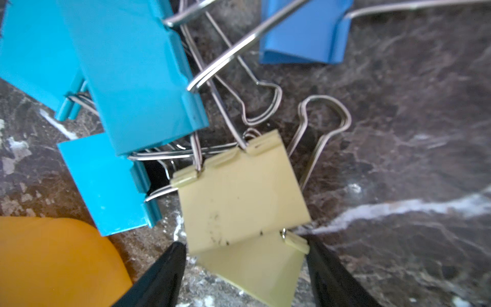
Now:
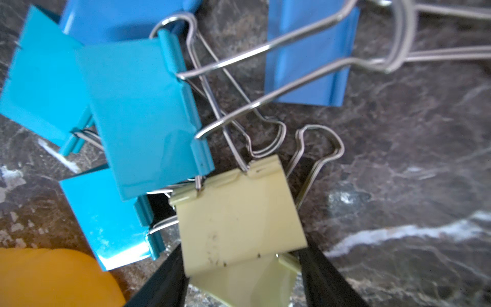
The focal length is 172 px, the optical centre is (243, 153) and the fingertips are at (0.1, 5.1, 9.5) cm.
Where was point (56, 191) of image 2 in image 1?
[59, 162]
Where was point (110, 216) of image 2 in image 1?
[110, 181]
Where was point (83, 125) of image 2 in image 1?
[77, 89]
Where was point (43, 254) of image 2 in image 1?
[51, 220]
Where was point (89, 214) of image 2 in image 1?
[88, 180]
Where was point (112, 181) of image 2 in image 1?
[108, 143]
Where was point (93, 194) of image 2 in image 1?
[94, 158]
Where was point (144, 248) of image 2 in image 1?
[141, 217]
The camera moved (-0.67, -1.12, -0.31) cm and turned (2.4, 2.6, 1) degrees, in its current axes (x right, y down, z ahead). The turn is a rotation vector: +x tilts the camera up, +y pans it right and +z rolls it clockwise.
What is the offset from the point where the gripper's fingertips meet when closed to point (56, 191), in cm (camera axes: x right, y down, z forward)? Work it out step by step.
In image 1: (59, 162)
Lens distortion: small, but non-square pixels can throw off triangulation
Estimated depth ≈ 11.9 cm
Right of the camera ≈ -13.0 cm
Down from the camera ≈ 2.4 cm
Offset = (right, down, depth) − fingertips = (-13.0, 2.4, 11.9) − (0.1, 5.1, 9.5) = (-13.1, -2.7, 2.4) cm
If I closed now, would that point be between the fingertips? no
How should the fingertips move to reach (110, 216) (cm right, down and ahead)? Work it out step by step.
In image 1: (110, 181)
Lens distortion: small, but non-square pixels can throw off triangulation
Estimated depth ≈ 8.7 cm
Right of the camera ≈ -6.7 cm
Down from the camera ≈ 2.9 cm
Offset = (right, down, depth) − fingertips = (-6.7, 2.9, 8.7) − (0.1, 5.1, 9.5) = (-6.8, -2.2, -0.8) cm
If I closed now, would that point be between the fingertips? no
